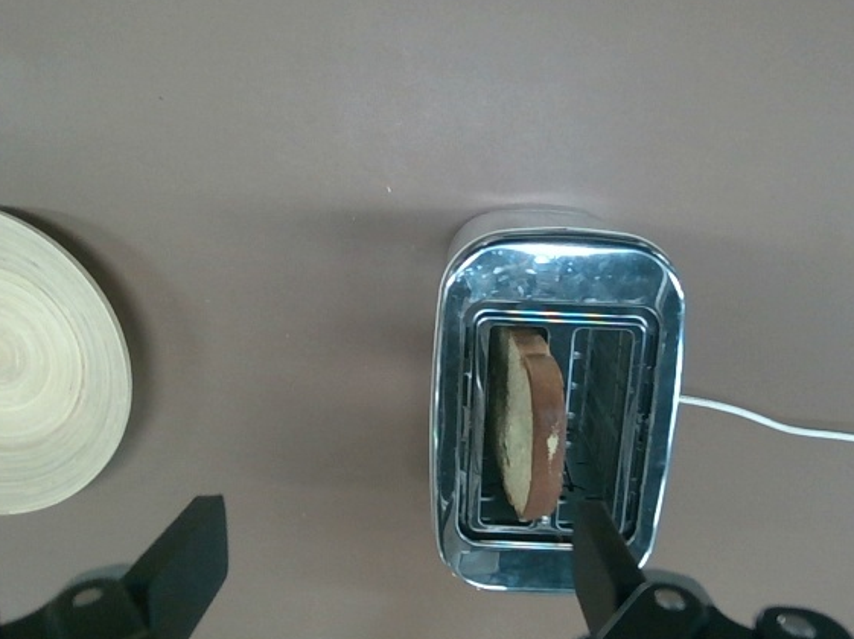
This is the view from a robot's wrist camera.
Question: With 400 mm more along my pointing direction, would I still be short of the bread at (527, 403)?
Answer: No.

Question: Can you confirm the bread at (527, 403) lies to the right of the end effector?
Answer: Yes.

